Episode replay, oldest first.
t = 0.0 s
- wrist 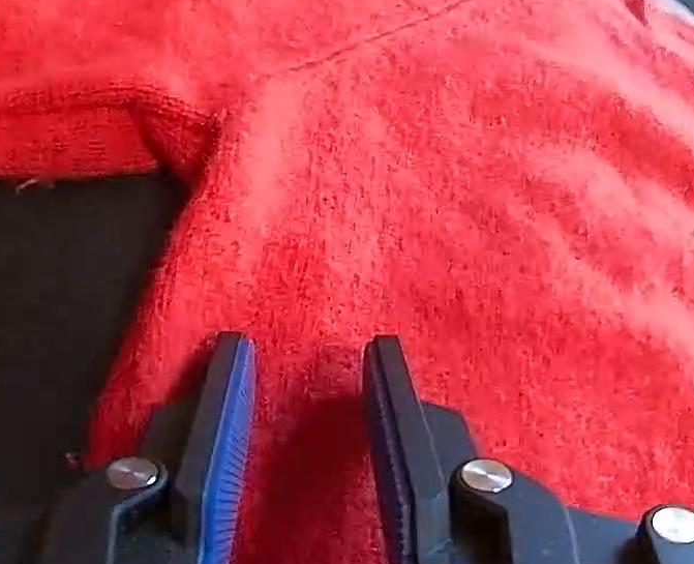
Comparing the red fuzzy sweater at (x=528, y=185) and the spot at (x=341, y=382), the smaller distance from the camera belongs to the spot at (x=341, y=382).
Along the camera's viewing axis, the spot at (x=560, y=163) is 0.20 m out.
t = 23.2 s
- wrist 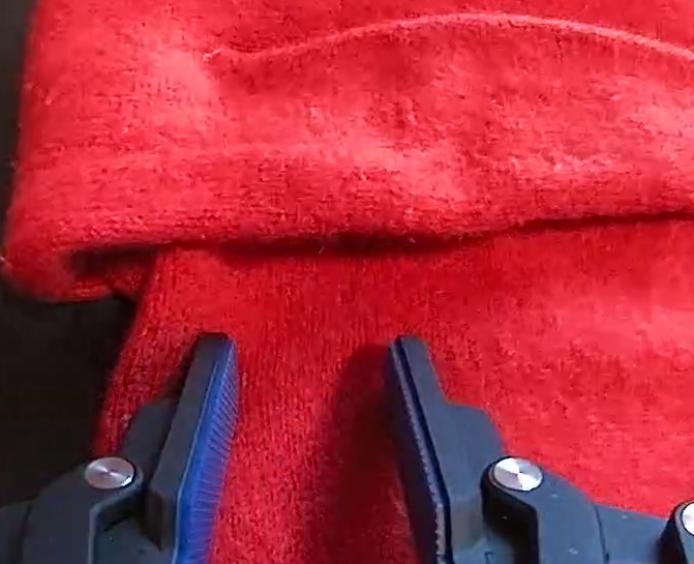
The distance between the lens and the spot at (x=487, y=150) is 0.13 m.
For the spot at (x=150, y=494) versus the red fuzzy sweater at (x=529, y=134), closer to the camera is the spot at (x=150, y=494).
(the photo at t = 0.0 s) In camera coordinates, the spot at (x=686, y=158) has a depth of 0.23 m.
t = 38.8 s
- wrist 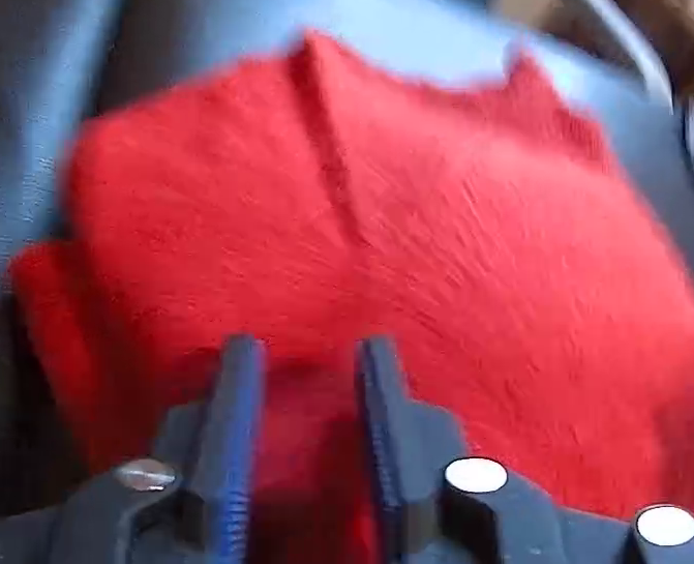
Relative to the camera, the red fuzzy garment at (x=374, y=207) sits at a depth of 0.17 m.
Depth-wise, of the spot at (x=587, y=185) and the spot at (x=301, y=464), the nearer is the spot at (x=301, y=464).
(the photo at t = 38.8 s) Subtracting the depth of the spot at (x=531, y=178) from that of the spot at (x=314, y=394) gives -0.08 m.
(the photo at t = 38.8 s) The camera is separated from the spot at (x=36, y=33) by 0.23 m.
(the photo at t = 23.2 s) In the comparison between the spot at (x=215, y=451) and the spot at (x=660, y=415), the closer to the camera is the spot at (x=215, y=451).
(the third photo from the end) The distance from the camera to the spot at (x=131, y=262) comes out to 0.16 m.
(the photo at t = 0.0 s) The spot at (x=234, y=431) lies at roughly 0.10 m from the camera.
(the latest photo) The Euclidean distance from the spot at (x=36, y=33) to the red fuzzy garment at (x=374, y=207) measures 0.17 m.
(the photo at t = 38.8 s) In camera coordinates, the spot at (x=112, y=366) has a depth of 0.13 m.
